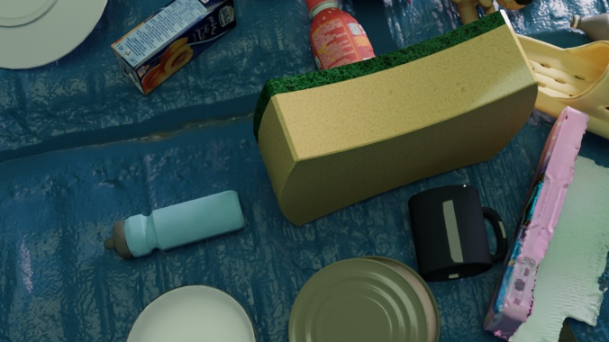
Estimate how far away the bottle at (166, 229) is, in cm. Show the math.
Opposite edges: (106, 245), (241, 208)
True size ≈ 13.5 cm
Size in pixels = sqrt((241 - 106)^2 + (245 - 208)^2) = 140 px
Focal length ≈ 830 px
Distance from the camera = focal length * true size / size in pixels = 830 * 13.5 / 140 = 80.0 cm
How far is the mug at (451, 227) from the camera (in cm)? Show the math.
Opposite edges: (411, 231), (505, 231)
True size ≈ 9.3 cm
Size in pixels = 505 - 411 = 94 px
Distance from the camera = focal length * true size / size in pixels = 830 * 9.3 / 94 = 82.1 cm
